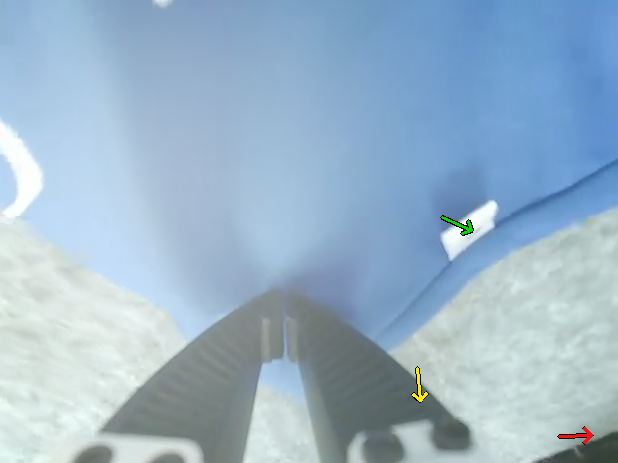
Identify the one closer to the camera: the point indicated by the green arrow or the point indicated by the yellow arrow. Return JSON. {"answer": "point indicated by the yellow arrow"}
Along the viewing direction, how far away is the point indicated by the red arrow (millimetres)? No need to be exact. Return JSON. {"answer_mm": 210}
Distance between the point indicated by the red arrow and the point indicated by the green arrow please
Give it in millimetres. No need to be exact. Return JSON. {"answer_mm": 161}
